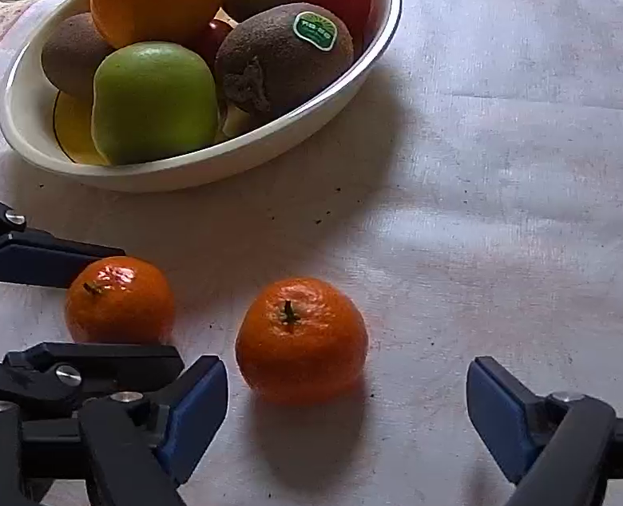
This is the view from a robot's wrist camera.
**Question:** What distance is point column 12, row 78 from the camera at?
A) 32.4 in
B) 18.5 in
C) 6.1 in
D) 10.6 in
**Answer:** D

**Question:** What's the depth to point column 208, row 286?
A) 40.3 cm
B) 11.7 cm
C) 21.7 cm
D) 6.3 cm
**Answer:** C

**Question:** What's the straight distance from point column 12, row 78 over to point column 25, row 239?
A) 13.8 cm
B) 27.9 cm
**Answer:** A

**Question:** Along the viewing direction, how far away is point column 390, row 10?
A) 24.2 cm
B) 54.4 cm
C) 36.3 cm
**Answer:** A

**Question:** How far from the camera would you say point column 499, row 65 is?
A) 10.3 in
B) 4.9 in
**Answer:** A

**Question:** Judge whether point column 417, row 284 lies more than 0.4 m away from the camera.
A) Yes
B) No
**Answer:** B

